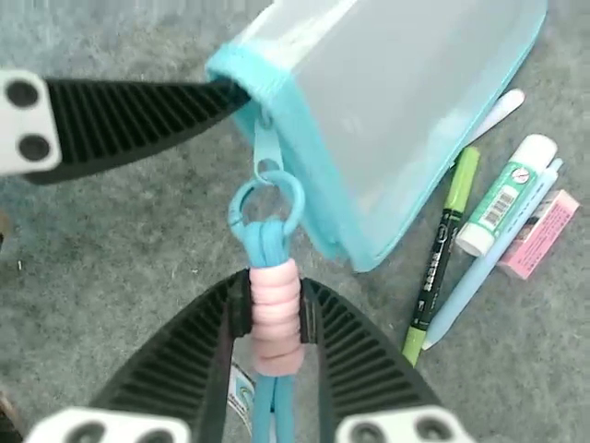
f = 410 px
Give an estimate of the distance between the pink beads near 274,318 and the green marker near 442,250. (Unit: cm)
16.5
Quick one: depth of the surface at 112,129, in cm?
9.8
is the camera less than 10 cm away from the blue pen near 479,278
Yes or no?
No
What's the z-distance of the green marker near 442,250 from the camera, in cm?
25.4
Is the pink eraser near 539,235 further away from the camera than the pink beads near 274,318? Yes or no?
Yes
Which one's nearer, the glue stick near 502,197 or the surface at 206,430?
surface at 206,430
